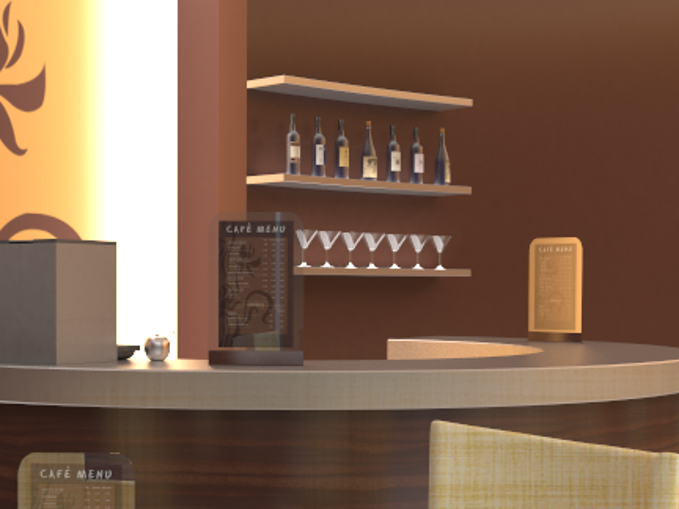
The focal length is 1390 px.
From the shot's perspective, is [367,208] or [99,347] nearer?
[99,347]

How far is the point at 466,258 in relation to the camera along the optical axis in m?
7.49

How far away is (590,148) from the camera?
26.1 ft

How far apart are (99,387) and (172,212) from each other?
3723 mm

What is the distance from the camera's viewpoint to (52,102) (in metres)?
6.57

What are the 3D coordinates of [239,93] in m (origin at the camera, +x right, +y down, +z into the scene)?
(-0.47, -0.75, 6.58)

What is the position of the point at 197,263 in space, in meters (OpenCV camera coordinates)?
(-0.79, 0.05, 7.72)

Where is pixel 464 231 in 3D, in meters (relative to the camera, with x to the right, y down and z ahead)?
(0.66, -0.12, 7.49)

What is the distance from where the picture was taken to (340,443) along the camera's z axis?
11.7ft

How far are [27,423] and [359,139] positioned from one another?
11.9 ft

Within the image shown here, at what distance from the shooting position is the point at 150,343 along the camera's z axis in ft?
13.0

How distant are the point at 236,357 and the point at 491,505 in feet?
3.27

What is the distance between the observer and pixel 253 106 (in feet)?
21.6

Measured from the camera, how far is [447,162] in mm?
7210

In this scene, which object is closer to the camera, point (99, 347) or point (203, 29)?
point (99, 347)

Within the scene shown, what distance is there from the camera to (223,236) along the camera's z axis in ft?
12.4

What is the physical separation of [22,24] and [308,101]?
140cm

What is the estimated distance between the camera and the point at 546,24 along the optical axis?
7.81 meters

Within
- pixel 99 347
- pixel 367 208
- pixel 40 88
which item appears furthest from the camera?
pixel 367 208

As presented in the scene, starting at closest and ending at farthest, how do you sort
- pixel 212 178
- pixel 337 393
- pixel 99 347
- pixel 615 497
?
1. pixel 615 497
2. pixel 337 393
3. pixel 99 347
4. pixel 212 178

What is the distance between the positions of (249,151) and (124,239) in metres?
0.86

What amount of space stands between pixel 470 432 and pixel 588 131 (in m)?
5.13
